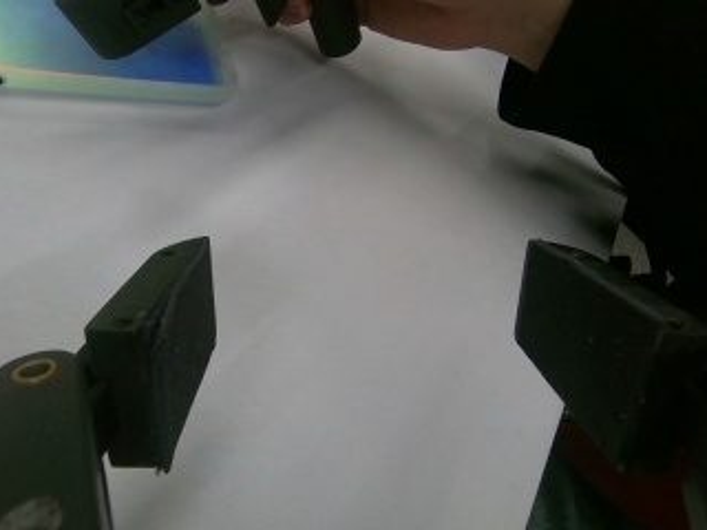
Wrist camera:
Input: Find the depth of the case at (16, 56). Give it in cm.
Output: It's roughly 17.7 cm from the lens.
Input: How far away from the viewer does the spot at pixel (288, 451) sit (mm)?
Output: Depth: 156 mm.
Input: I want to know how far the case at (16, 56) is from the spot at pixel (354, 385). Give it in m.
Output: They're about 0.183 m apart.
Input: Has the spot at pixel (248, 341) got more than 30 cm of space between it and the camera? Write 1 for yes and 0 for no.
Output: 0
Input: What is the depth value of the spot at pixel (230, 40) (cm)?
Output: Close to 24.1 cm.
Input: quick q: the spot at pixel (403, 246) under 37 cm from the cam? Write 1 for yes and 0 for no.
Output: 1
